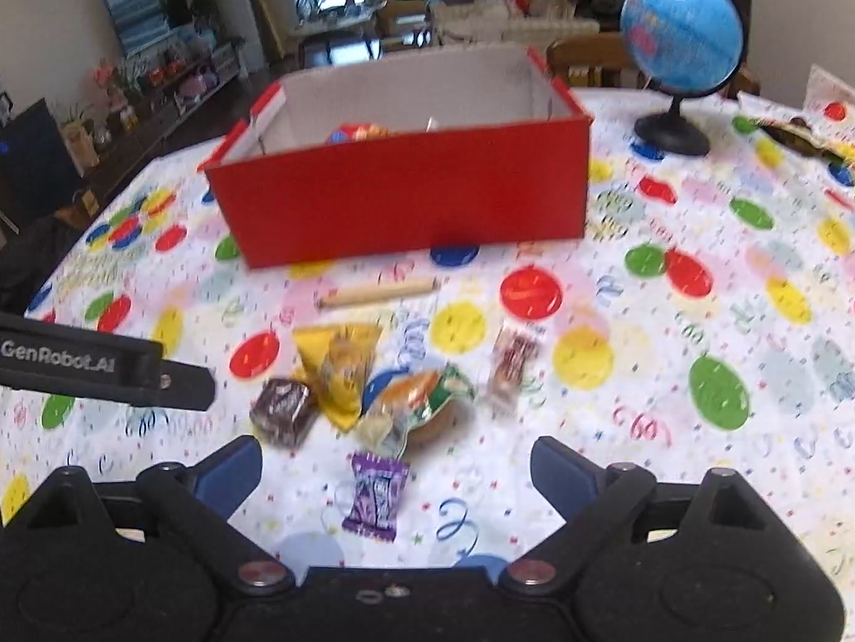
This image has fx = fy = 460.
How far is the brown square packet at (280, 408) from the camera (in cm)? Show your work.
Physical size ~ 3.6 cm
Edge pixels: (259, 395), (311, 427)
Size in the image = sqrt((311 - 259)**2 + (427 - 395)**2) = 61 px
Depth = focal length * physical size / size in the image = 460 * 3.6 / 61 = 27.1 cm
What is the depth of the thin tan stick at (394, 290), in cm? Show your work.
Physical size ~ 9.1 cm
Edge pixels: (316, 302), (440, 283)
Size in the image = sqrt((440 - 316)**2 + (302 - 283)**2) = 125 px
Depth = focal length * physical size / size in the image = 460 * 9.1 / 125 = 33.5 cm
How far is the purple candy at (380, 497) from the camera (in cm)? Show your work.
Physical size ~ 2.4 cm
Edge pixels: (353, 492), (400, 501)
Size in the image = sqrt((400 - 353)**2 + (501 - 492)**2) = 48 px
Depth = focal length * physical size / size in the image = 460 * 2.4 / 48 = 23.0 cm
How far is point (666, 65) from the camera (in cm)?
34.1
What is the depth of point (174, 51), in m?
3.040
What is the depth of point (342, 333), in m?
0.266
